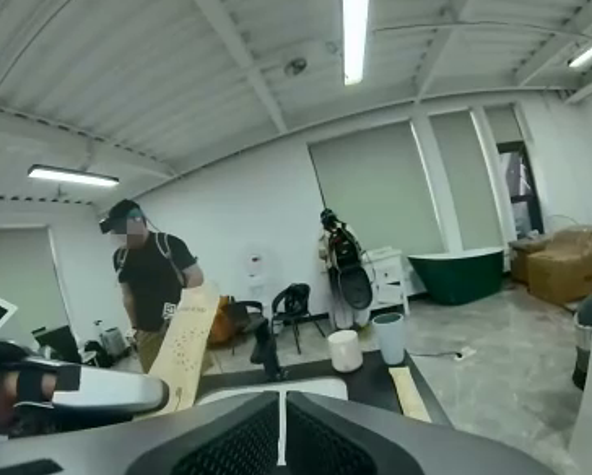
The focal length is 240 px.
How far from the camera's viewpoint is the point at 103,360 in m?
3.02

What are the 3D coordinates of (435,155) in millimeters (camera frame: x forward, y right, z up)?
(3257, 1970, 1207)

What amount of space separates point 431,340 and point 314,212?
2.20m

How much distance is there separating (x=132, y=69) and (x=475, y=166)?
13.964ft

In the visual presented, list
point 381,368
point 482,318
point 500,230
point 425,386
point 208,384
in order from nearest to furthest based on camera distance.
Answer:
1. point 425,386
2. point 381,368
3. point 208,384
4. point 482,318
5. point 500,230

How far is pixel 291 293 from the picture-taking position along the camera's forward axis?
9.231ft

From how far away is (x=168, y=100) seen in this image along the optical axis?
223.4 cm

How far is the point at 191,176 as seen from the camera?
374.4 centimetres

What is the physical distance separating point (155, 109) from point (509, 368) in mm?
3821

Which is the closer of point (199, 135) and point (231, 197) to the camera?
point (199, 135)

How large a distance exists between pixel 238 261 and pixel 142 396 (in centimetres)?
353.5

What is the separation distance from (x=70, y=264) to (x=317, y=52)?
15.372 feet

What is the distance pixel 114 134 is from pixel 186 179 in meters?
1.44

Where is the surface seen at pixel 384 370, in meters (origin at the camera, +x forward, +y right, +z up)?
(0.561, 0.232, -0.336)

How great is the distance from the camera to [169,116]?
98.69 inches

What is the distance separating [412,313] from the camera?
2730 millimetres

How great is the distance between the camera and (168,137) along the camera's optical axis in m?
2.90

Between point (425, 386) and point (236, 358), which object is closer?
point (425, 386)

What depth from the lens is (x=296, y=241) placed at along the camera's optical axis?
11.420 ft

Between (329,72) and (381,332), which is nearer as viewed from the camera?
(381,332)

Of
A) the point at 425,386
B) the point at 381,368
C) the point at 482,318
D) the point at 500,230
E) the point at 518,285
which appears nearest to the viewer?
the point at 425,386

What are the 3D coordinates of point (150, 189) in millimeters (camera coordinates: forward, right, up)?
(3854, -2462, 870)

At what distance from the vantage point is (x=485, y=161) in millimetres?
3173
